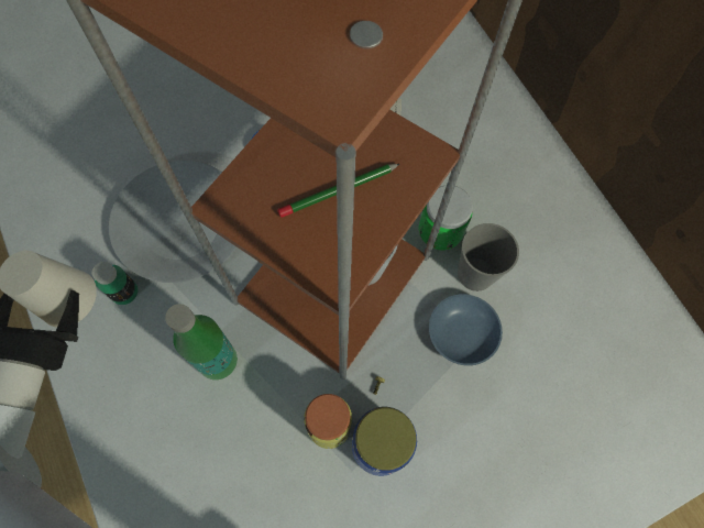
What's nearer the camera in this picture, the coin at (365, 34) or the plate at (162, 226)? the coin
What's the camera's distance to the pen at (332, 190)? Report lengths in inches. 25.4 in
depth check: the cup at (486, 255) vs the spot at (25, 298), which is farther the cup at (486, 255)
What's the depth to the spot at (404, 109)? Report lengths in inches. 42.5 in
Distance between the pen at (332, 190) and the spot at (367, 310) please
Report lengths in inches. 12.7 in
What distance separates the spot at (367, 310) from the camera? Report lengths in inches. 36.5 in
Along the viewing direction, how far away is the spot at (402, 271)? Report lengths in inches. 37.5 in
